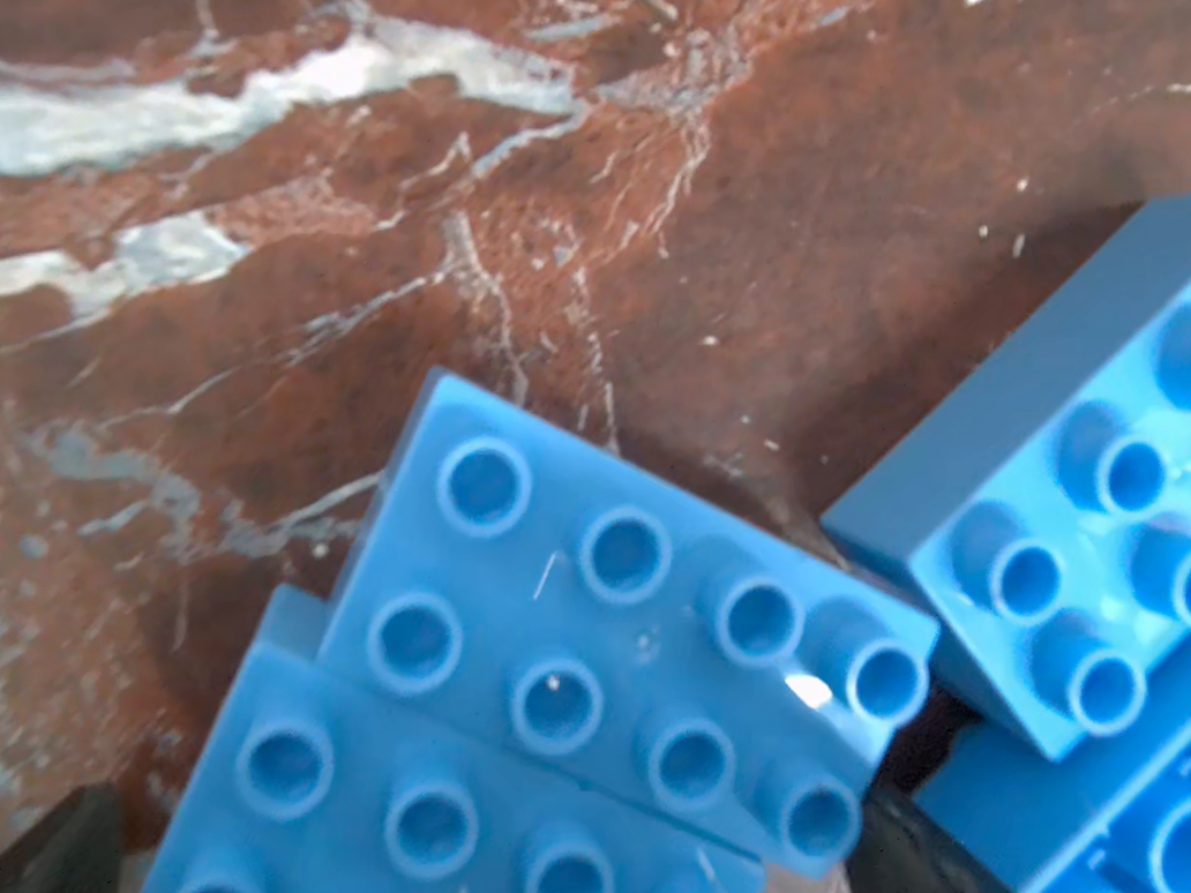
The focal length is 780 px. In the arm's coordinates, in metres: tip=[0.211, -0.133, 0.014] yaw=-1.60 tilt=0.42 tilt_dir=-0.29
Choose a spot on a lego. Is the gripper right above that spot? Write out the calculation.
Lego: pixel (389, 871)
Going straight down, the gripper lands at: (476, 839)
Error right in the picture ~ -0.010 m
Error up in the picture ~ 0.004 m
Picture right, in the arm's axes = (cos(yaw), sin(yaw)) = (cos(-1.60), sin(-1.60)) = (-0.029, -1.000)
Picture up, in the arm's axes = (-sin(yaw), cos(yaw)) = (1.000, -0.029)
Move = error right * picture right + error up * picture up = -0.010 * (-0.029, -1.000) + 0.004 * (1.000, -0.029) = (0.004, 0.010) m
Goal = tip + move = (0.211, -0.133) + (0.004, 0.010) = (0.215, -0.123) m
Distance to move = sqrt(0.004**2 + 0.010**2) = 0.011 m
Lined up (within 0.02 m)? 0.011 < 0.02, so yes
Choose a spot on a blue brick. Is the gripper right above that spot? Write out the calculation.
Blue brick: pixel (1167, 429)
Going straight down, the gripper lands at: (476, 839)
Error right in the picture ~ 0.080 m
Error up in the picture ~ 0.045 m
Picture right, in the arm's axes = (cos(yaw), sin(yaw)) = (cos(-1.60), sin(-1.60)) = (-0.029, -1.000)
Picture up, in the arm's axes = (-sin(yaw), cos(yaw)) = (1.000, -0.029)
Move = error right * picture right + error up * picture up = 0.080 * (-0.029, -1.000) + 0.045 * (1.000, -0.029) = (0.043, -0.081) m
Goal = tip + move = (0.211, -0.133) + (0.043, -0.081) = (0.254, -0.214) m
Distance to move = sqrt(0.043**2 + (-0.081)**2) = 0.092 m
Lined up (within 0.02 m)? 0.092 >= 0.02, so no
